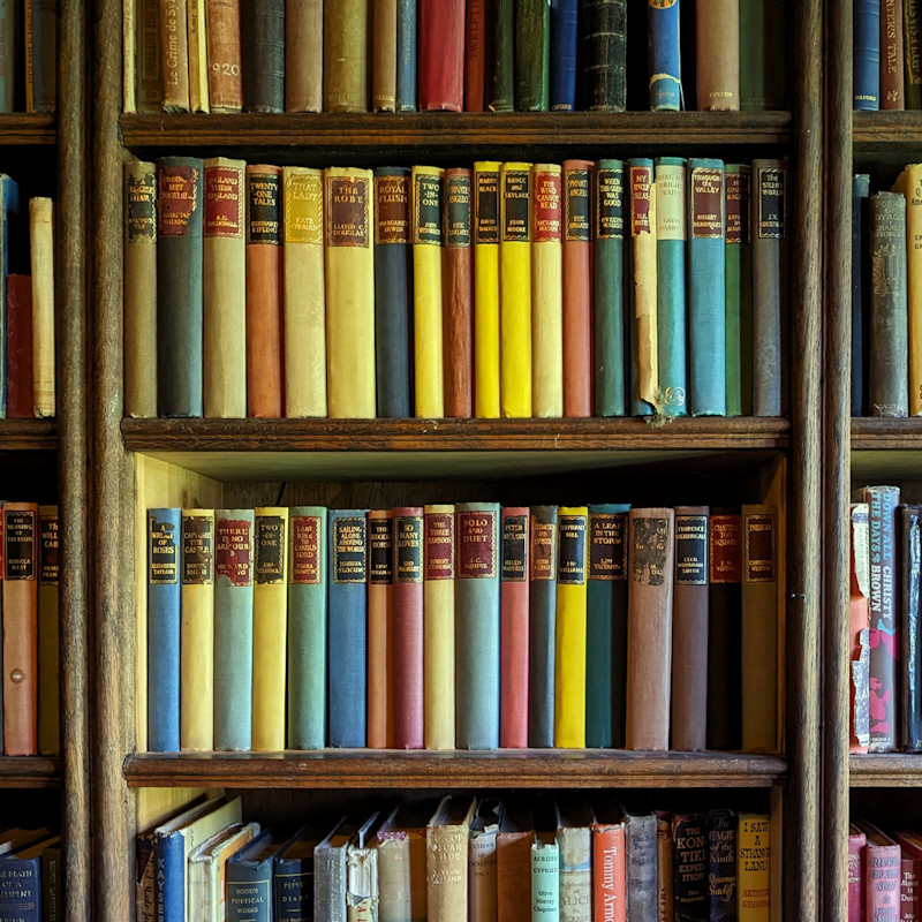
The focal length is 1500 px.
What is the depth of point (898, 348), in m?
1.115
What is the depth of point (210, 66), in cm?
112.7
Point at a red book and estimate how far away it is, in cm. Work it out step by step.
Location: (576, 287)
Edges: (576, 160), (579, 414)
Span in the image = √((579 - 576)² + (414 - 160)²) = 254 px
Real span ≈ 19.1 cm
Distance = focal length × real span / span in the image = 1500 × 19.1 / 254 = 112.8 cm
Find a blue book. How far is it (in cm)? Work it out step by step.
Location: (705, 289)
Edges: (703, 158), (708, 414)
Span in the image = √((708 - 703)² + (414 - 158)²) = 256 px
Real span ≈ 19.2 cm
Distance = focal length × real span / span in the image = 1500 × 19.2 / 256 = 112.5 cm
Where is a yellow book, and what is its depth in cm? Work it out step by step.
Location: (515, 289)
Edges: (513, 163), (515, 414)
Span in the image = √((515 - 513)² + (414 - 163)²) = 251 px
Real span ≈ 19.0 cm
Distance = focal length × real span / span in the image = 1500 × 19.0 / 251 = 113.5 cm
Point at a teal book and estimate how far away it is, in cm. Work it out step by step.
Location: (671, 284)
Edges: (671, 157), (673, 415)
Span in the image = √((673 - 671)² + (415 - 157)²) = 258 px
Real span ≈ 19.4 cm
Distance = focal length × real span / span in the image = 1500 × 19.4 / 258 = 112.8 cm
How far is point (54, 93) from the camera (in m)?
1.127
